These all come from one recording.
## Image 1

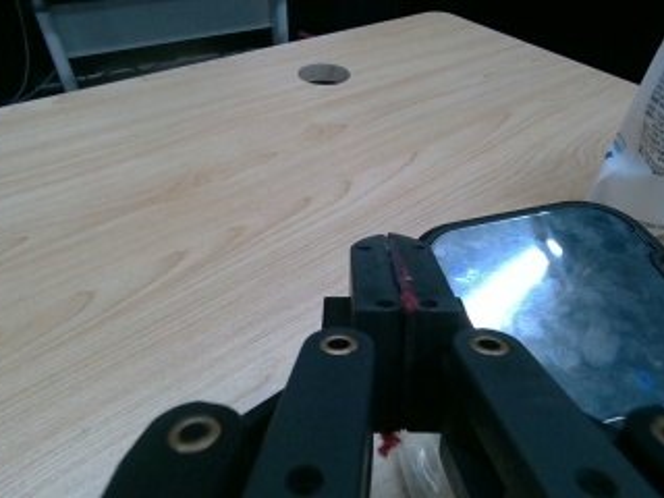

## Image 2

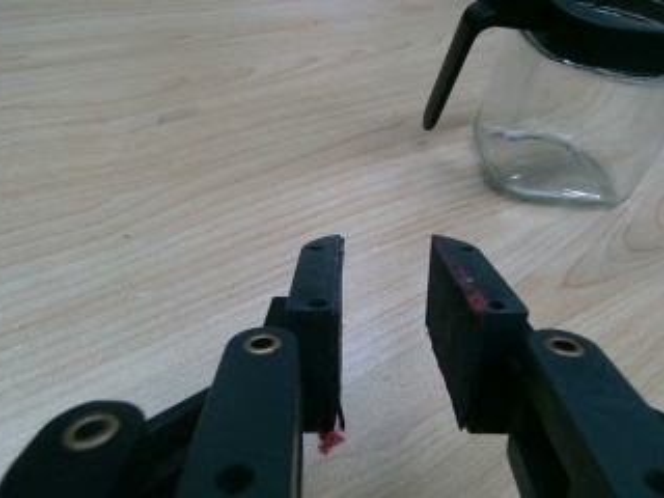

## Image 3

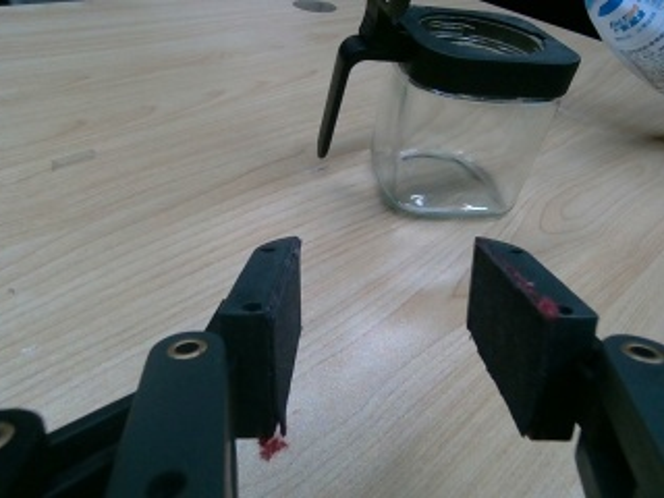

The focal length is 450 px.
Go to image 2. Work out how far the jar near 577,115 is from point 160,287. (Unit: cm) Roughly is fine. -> ~18 cm
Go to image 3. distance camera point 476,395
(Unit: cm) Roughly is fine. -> ~16 cm
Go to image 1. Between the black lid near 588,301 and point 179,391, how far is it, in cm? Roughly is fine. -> ~16 cm
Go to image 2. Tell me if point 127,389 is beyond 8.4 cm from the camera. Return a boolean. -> True
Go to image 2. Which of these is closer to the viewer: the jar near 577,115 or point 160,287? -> Point 160,287
